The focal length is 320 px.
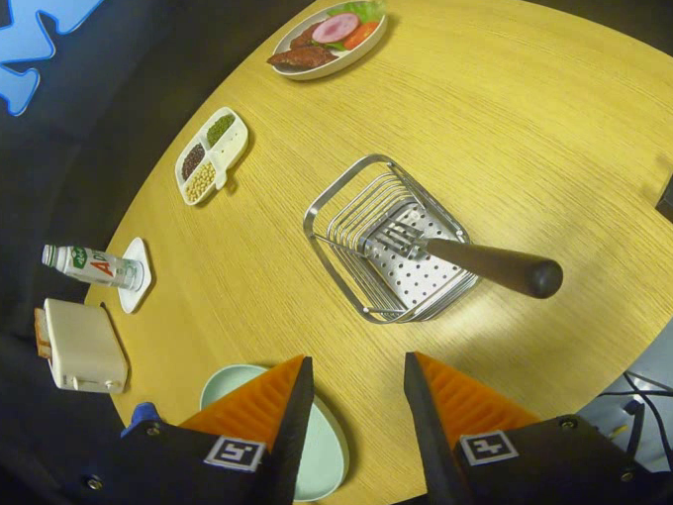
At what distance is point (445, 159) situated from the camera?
26.1cm

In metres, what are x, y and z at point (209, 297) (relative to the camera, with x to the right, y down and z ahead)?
(-0.158, 0.065, 0.378)

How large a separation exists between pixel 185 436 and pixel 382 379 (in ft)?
0.65

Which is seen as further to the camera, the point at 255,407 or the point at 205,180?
the point at 205,180

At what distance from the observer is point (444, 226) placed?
0.793 feet

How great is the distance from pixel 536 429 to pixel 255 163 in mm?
412

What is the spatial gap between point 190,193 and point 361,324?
338 millimetres

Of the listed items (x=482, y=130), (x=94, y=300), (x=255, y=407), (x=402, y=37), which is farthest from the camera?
(x=94, y=300)

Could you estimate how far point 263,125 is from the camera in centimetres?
40.9

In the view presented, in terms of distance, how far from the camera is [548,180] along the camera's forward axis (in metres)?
0.21

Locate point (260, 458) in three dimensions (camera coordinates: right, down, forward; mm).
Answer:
(-21, 63, 67)

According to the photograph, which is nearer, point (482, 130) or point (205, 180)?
point (482, 130)

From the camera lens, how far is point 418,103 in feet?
0.95

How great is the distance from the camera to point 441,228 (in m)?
0.24

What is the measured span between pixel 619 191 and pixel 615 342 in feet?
0.43

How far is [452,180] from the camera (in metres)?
0.25

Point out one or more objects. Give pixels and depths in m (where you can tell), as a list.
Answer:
- fork (449, 252)
- wire cutlery holder (426, 284)
- pale plate (326, 449): 0.237 m
- bench (558, 122): 0.209 m

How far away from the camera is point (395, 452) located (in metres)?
0.22
